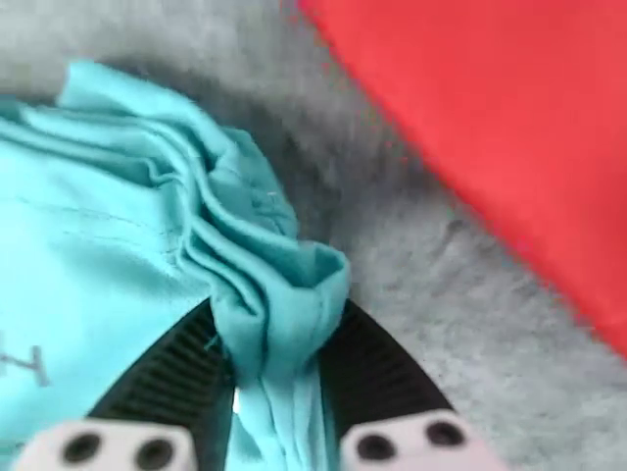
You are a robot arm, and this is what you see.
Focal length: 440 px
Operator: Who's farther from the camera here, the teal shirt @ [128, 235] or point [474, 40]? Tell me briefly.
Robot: I think the teal shirt @ [128, 235].
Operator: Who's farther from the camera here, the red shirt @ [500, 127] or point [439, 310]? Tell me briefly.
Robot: I think point [439, 310].
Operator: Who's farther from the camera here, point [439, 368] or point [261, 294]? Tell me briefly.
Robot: I think point [439, 368].
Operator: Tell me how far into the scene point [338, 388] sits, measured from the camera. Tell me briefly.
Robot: 3.6 in, roughly.
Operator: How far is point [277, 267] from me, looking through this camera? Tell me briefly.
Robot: The camera is 4.3 in from point [277, 267].
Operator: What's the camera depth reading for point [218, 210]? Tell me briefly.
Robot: It's about 4.2 in away.
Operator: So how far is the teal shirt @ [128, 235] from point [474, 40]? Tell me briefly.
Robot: The distance is about 3.9 in.
